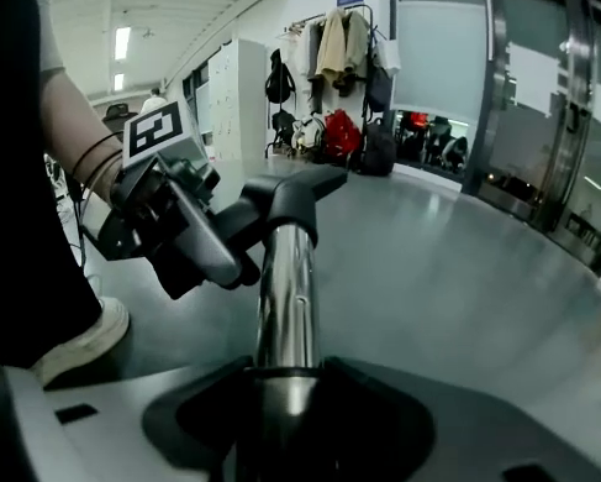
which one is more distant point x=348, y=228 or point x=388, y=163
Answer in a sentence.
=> That's point x=388, y=163.
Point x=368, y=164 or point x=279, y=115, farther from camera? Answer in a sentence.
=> The more distant is point x=279, y=115.
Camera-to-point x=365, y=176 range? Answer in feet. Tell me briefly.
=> Maybe 4.7 ft.
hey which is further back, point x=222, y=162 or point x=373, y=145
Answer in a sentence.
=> I think point x=222, y=162.
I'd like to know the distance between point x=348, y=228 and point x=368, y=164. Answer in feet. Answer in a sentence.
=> It comes to 3.7 ft.
